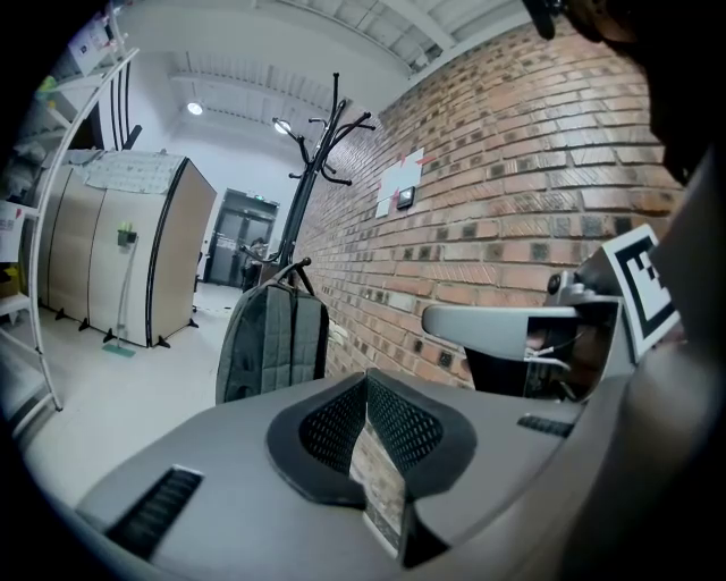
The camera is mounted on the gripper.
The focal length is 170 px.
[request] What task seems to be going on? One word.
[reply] Hanging
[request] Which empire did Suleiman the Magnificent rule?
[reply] The Ottoman Empire
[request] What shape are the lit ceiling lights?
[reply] Round
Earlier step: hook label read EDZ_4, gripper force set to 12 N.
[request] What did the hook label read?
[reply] EDZ_4
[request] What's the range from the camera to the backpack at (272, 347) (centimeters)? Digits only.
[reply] 33.4
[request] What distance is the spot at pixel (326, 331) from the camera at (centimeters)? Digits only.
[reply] 47.3
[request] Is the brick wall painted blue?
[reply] No, it's reddish-brown.
